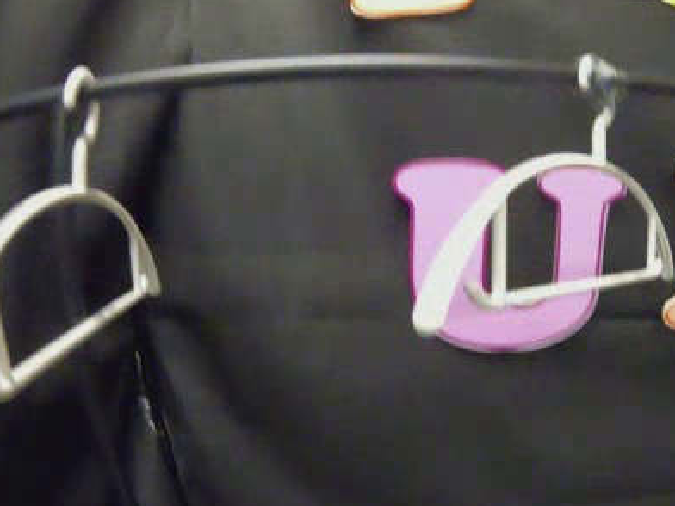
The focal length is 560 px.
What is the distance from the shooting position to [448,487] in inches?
28.05

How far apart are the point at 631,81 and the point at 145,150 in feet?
1.71

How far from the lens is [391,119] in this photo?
2.289 feet

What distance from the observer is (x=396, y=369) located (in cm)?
70.8

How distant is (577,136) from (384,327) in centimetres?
38.3

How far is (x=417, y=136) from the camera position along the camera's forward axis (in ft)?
2.29

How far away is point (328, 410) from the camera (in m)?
0.70

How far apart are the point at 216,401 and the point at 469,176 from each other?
0.47m

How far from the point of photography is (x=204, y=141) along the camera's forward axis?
2.221 feet

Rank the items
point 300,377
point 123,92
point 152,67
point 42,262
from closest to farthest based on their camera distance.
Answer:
point 123,92
point 42,262
point 152,67
point 300,377

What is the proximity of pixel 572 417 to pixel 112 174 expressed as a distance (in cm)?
70.5

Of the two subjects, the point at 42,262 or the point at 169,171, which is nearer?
the point at 42,262

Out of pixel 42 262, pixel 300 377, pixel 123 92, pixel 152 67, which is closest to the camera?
pixel 123 92

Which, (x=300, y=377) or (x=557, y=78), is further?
(x=300, y=377)

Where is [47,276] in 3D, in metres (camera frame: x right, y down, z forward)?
(-0.295, 0.015, 0.498)

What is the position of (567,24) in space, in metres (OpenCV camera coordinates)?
(0.288, -0.372, 0.659)

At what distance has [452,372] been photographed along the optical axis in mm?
709

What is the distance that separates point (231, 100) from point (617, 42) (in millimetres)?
524

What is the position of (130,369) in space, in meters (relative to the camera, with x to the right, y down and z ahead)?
(-0.267, 0.150, 0.644)

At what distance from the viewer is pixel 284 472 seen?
27.89 inches

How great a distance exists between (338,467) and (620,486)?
0.45 m

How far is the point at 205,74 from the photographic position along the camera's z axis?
0.33m

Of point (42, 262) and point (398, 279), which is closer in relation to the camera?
point (42, 262)
